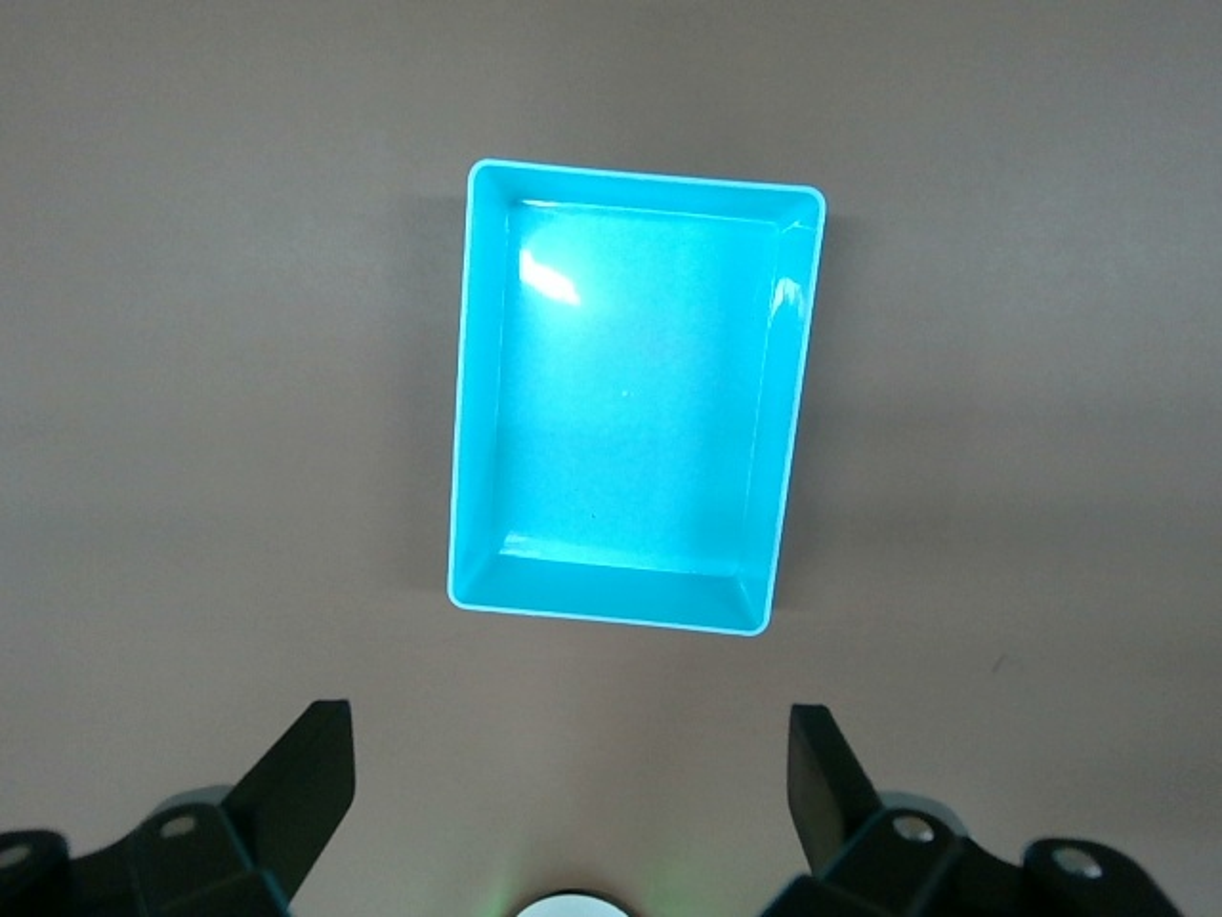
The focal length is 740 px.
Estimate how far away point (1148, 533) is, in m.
0.638
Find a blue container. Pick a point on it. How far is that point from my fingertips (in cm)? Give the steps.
Where the fingertips would meet: pixel (570, 746), depth: about 16.4 cm
Blue container: pixel (638, 306), depth: about 60.8 cm
Ahead = object depth - fingertip depth = 60.8 - 16.4 = 44.4 cm
Right of the fingertips: about 2.8 cm
Down from the fingertips: about -19.3 cm
Total distance = sqrt(ahead^2 + right^2 + down^2) = sqrt(44.4^2 + 2.8^2 + (-19.3)^2) = 48.5 cm
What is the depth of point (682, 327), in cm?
61.0
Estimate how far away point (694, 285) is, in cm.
60.4
